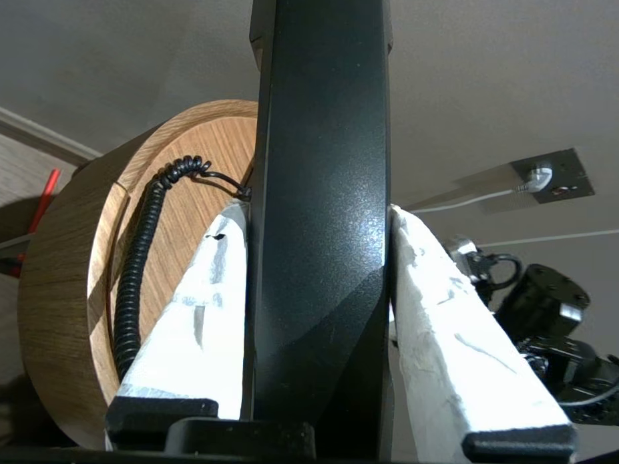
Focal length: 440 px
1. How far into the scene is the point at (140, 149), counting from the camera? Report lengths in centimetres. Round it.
35
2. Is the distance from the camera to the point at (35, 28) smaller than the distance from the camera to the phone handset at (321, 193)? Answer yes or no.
No
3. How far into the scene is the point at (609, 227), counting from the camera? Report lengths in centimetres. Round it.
91
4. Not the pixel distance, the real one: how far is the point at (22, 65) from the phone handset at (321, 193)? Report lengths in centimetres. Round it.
65
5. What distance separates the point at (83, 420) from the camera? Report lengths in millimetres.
314
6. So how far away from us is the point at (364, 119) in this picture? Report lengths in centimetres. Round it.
10
